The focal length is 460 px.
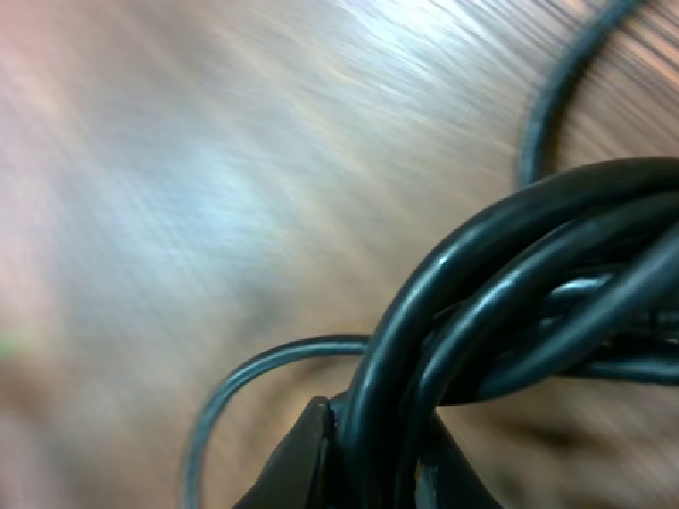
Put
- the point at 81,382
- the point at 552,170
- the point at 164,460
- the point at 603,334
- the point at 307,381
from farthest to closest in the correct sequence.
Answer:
the point at 81,382 → the point at 164,460 → the point at 307,381 → the point at 552,170 → the point at 603,334

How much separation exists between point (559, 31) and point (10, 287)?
255mm

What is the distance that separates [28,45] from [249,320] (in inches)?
6.11

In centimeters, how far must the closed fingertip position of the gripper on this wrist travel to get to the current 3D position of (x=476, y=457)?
4.7

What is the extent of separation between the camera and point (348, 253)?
0.448 ft

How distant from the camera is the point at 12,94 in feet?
0.698

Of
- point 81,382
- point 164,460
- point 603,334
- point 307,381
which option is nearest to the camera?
point 603,334

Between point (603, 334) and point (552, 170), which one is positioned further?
point (552, 170)

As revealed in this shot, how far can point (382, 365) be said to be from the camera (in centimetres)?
7.4

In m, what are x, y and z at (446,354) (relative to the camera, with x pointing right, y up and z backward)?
(0.017, -0.016, -0.071)

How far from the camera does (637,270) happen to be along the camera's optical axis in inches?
2.45

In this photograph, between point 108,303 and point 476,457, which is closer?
point 476,457

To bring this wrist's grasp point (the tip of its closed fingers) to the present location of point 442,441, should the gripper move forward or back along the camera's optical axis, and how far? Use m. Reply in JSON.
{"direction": "back", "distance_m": 0.023}

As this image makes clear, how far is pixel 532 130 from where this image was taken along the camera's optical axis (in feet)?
0.351

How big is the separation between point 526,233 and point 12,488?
0.988 ft

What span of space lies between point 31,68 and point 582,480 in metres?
0.252

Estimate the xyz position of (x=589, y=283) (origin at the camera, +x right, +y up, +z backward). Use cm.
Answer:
(3.9, -0.5, -6.9)

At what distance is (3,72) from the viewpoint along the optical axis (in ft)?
0.702

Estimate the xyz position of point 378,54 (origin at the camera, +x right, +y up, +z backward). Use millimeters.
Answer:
(11, 55, -125)

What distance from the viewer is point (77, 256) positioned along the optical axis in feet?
0.665

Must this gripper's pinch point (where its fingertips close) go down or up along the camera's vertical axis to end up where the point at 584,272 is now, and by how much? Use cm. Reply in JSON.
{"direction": "up", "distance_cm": 3.2}

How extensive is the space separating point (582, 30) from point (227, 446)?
170mm

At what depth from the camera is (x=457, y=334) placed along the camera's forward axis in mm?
70

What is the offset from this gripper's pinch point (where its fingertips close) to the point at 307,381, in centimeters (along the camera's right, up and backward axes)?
(-1.7, -0.6, -5.5)

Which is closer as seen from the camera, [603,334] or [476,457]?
[603,334]

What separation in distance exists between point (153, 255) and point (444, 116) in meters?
0.121

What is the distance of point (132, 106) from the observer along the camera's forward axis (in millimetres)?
175
